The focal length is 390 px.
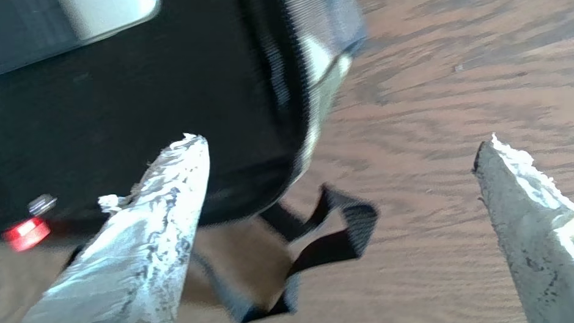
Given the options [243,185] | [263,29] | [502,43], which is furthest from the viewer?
[502,43]

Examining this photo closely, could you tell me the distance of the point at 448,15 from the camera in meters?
0.27

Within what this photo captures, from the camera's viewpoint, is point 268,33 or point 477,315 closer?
point 268,33

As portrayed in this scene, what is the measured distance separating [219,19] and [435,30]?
182 mm

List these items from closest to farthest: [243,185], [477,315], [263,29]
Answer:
[263,29]
[243,185]
[477,315]

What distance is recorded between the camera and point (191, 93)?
0.17m

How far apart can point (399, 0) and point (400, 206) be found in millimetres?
165

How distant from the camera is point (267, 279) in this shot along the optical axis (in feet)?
1.28

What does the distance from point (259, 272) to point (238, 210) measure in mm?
221

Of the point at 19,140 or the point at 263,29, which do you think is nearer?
the point at 263,29

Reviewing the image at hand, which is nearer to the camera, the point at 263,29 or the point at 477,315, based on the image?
the point at 263,29

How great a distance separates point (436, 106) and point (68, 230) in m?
0.26

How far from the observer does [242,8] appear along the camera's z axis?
0.15 metres

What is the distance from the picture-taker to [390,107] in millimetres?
302

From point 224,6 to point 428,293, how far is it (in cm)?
33.2

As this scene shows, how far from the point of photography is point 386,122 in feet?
1.01

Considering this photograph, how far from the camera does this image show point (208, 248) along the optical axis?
38.4cm

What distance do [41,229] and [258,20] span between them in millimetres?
185

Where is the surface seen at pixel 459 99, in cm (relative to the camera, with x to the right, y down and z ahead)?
(13.0, -4.7, 29.2)

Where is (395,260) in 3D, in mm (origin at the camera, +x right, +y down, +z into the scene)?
(102, 93, 361)

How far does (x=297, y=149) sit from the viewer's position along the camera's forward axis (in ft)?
0.55

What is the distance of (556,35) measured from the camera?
26.5 centimetres

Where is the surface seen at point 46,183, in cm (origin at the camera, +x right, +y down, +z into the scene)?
(-11.6, 1.1, 19.6)
